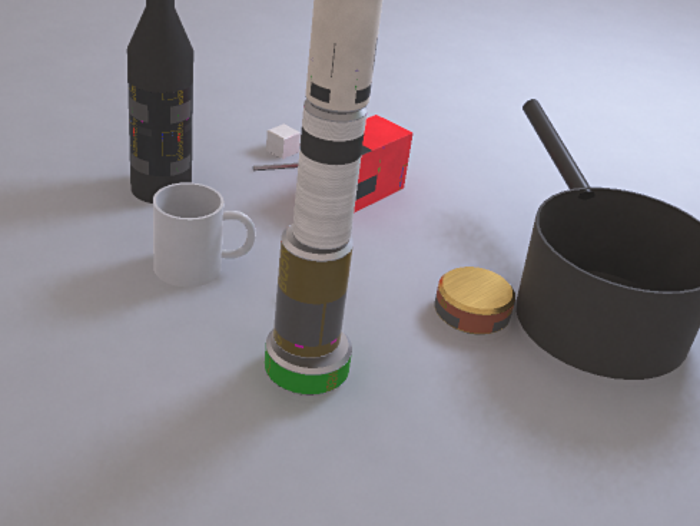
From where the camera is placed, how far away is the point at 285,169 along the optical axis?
4.175 ft

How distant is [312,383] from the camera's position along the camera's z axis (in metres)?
0.905

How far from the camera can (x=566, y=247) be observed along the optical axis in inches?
44.10

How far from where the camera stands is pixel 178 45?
1069mm

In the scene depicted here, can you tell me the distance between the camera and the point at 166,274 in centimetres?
103.4

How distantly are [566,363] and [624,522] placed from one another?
20.9 centimetres

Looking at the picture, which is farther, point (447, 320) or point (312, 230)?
point (447, 320)

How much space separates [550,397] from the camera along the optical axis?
95.6 cm

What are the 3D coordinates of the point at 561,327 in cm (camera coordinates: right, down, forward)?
(21.9, 6.7, 98.6)

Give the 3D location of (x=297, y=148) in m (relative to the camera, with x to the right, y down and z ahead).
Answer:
(-0.073, -0.158, 1.306)

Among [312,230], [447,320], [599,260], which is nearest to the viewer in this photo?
[312,230]

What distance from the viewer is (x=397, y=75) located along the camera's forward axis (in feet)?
5.144

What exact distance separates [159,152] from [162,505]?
0.479 metres

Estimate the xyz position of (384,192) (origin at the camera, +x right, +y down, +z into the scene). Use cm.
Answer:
(4.4, -9.1, 123.3)

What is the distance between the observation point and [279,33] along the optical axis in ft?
5.448

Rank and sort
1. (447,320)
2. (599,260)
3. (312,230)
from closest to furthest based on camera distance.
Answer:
(312,230)
(447,320)
(599,260)

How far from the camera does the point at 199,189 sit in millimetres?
1050

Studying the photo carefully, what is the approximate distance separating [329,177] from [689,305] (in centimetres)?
39.9

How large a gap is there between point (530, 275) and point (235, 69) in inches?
27.73

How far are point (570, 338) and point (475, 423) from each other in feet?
0.489

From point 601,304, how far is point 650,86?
82.3 centimetres

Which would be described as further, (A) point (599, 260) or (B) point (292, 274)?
(A) point (599, 260)
